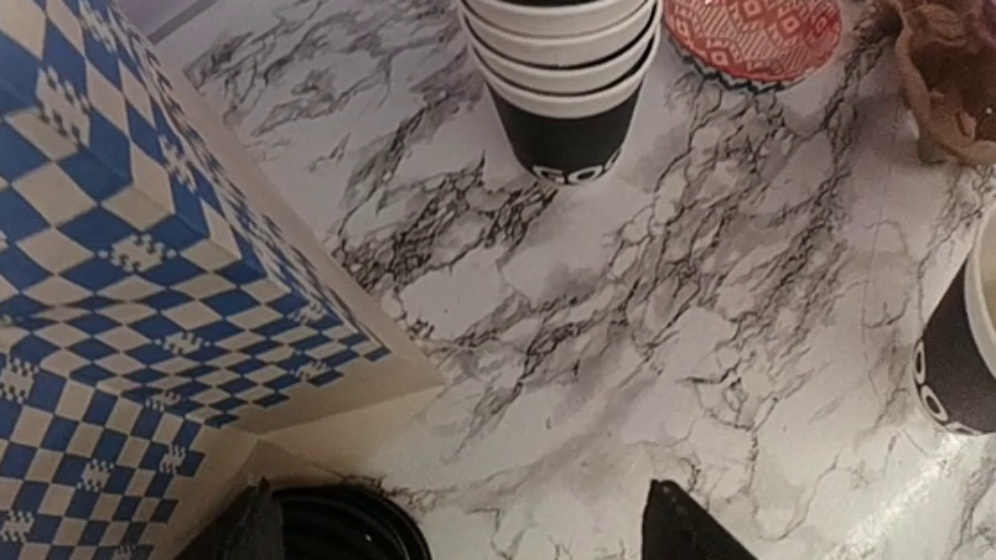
The alignment correction needed for the blue-and-white checked paper bag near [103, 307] in the end effector's frame is 80 millimetres left and 16 millimetres up.
To line up with the cup near [564, 137], the gripper must shift right.
The remaining forward travel before the fingers are even with the blue-and-white checked paper bag is 36 millimetres.
The axial distance from the jaws to the cup near [564, 137] is 201 millimetres.
